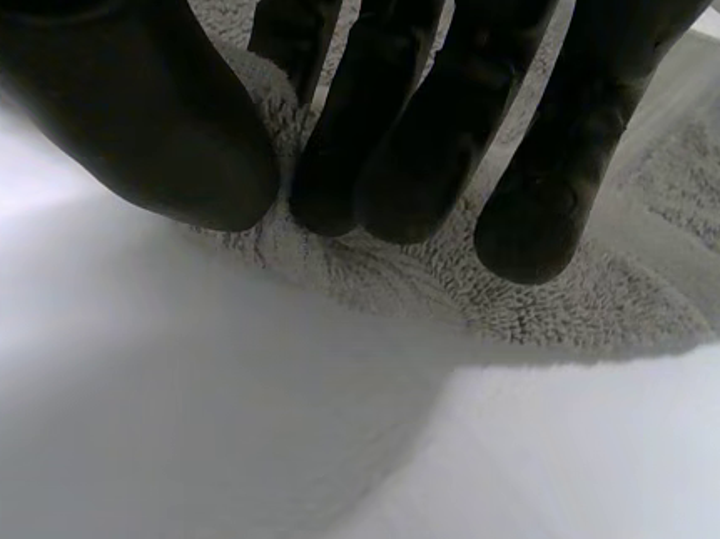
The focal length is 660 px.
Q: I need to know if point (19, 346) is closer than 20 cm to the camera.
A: Yes
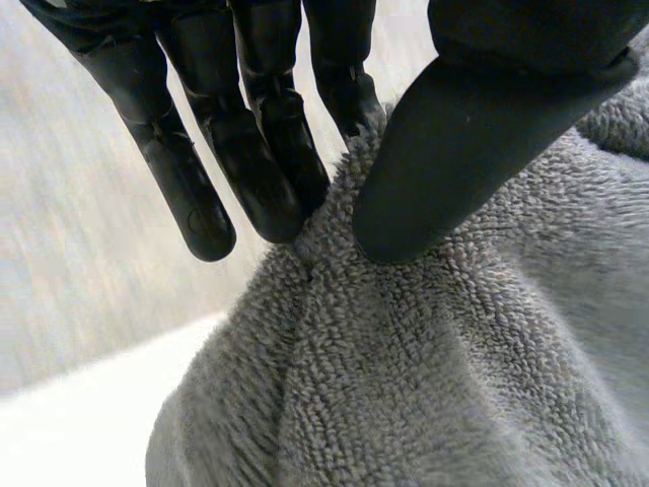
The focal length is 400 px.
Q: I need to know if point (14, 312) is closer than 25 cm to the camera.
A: No
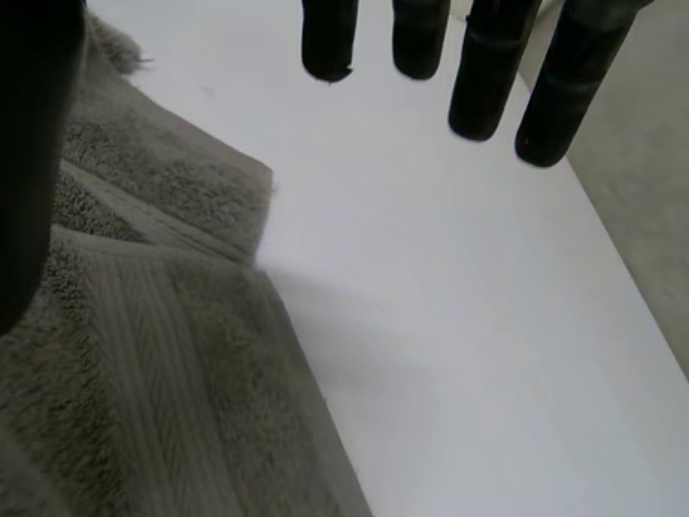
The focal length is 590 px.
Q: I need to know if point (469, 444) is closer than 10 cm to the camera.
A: No
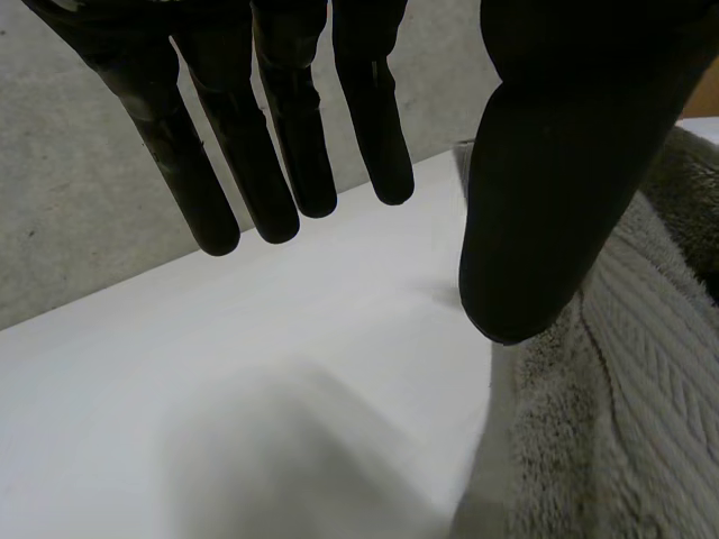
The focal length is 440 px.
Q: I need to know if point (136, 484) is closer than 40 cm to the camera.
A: Yes
